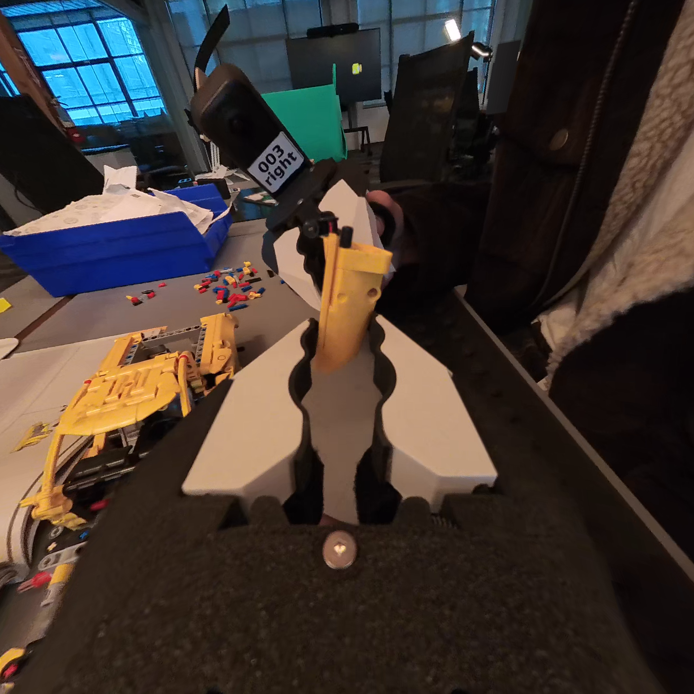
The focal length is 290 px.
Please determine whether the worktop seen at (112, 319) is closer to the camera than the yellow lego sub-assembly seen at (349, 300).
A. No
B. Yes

A.

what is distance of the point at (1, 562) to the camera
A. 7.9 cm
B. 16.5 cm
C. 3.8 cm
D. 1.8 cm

B.

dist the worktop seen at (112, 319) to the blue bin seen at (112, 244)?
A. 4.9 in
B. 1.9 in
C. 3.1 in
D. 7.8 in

A.

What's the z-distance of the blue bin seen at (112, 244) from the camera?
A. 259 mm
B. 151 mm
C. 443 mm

C.

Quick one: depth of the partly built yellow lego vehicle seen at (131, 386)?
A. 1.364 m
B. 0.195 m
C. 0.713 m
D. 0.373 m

B.

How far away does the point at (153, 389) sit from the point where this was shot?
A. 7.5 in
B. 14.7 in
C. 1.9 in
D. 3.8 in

A.

